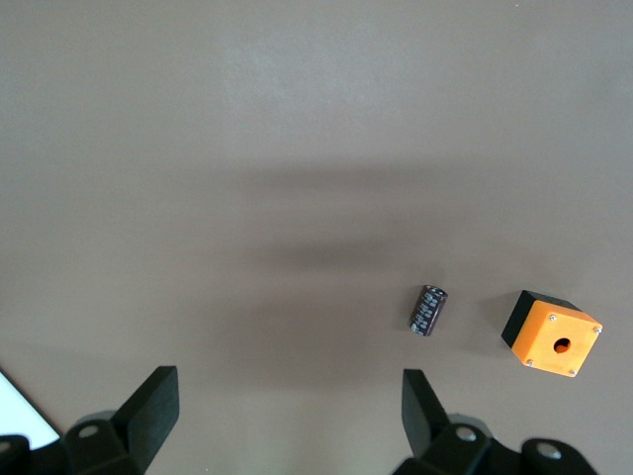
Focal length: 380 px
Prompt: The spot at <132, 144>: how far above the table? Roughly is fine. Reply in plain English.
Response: It's 0.00m up.

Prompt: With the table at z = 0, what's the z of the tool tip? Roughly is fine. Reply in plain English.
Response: The tips are 0.33m up.

